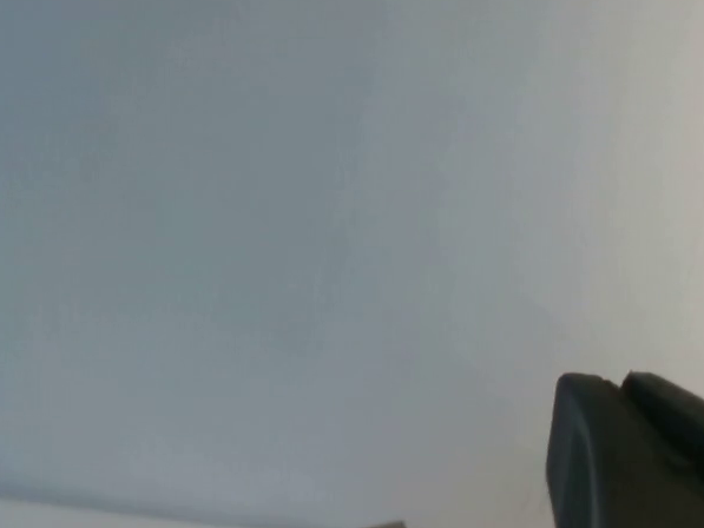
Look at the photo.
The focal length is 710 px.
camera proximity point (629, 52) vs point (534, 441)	Point (629, 52).
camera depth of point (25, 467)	75.9 centimetres.
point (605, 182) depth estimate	74.4 centimetres.
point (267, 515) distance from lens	80.6 centimetres.
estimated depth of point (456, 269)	75.0 centimetres.
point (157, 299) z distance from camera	72.3 centimetres.
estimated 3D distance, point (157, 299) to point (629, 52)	52.5 centimetres.
